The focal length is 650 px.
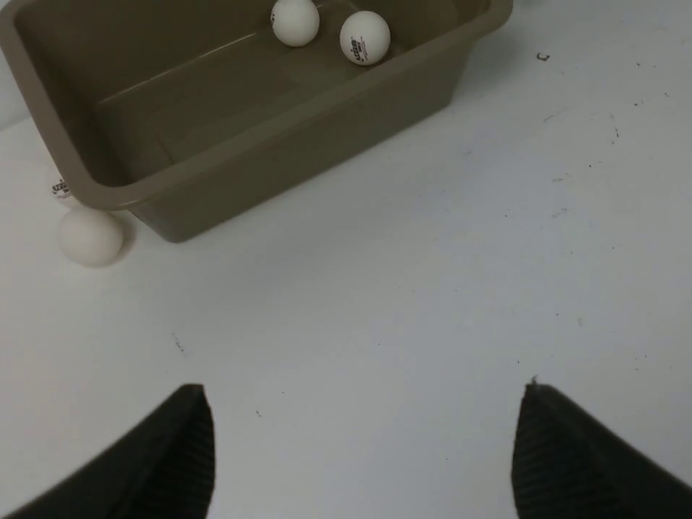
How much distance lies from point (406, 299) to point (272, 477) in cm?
14.1

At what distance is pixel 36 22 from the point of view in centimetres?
44.5

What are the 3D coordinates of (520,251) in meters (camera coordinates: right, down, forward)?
(0.120, -0.006, 0.448)

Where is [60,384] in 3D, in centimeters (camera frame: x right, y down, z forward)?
(-17.6, 7.7, 40.3)

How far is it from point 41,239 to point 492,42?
1.318 feet

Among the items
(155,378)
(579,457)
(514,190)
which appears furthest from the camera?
(514,190)

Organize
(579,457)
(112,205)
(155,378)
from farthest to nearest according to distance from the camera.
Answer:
(155,378) > (112,205) > (579,457)

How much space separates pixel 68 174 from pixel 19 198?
0.161 meters

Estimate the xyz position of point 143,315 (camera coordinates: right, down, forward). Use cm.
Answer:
(-13.3, 3.7, 42.9)

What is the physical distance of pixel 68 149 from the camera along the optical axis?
367mm

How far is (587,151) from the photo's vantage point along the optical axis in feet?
1.635

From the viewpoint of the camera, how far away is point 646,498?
0.079m

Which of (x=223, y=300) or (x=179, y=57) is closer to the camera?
(x=223, y=300)

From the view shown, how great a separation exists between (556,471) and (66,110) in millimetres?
401

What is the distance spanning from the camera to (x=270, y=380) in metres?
0.399

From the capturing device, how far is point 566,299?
1.394 ft

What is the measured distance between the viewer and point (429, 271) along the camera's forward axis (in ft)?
1.445

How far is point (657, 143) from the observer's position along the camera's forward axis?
50.1 cm

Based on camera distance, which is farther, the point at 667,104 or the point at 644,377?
the point at 667,104

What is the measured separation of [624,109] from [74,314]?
17.33 inches

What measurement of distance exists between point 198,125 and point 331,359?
0.222 metres

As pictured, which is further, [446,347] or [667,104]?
[667,104]

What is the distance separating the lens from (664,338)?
0.407m
